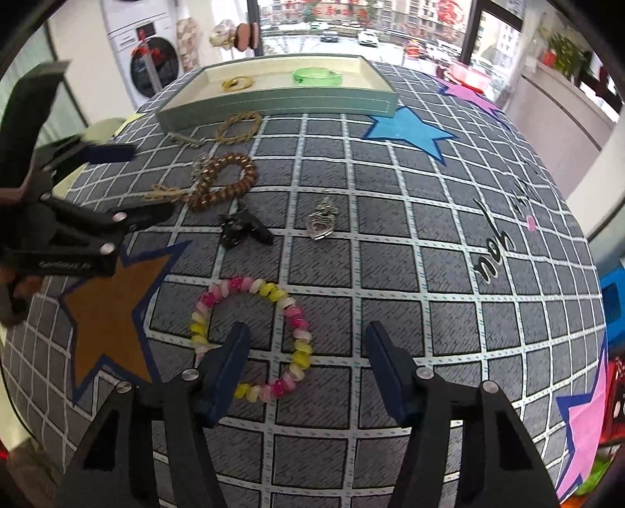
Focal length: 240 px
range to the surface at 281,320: 5.1 inches
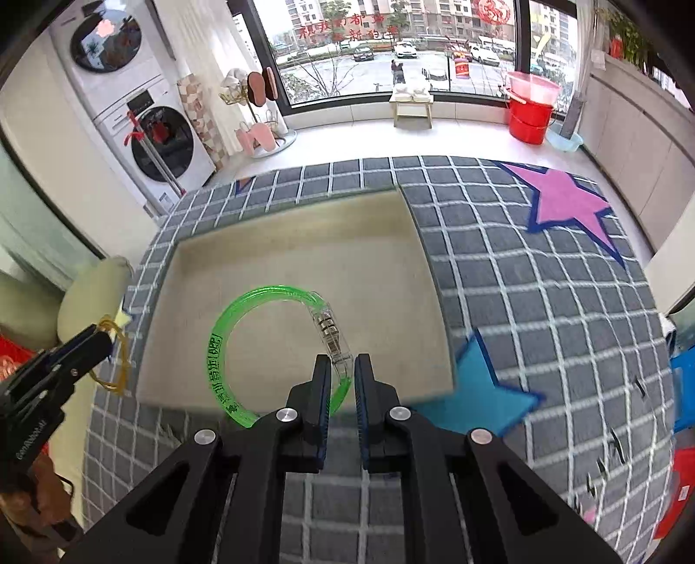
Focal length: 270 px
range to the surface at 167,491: 1.7 inches
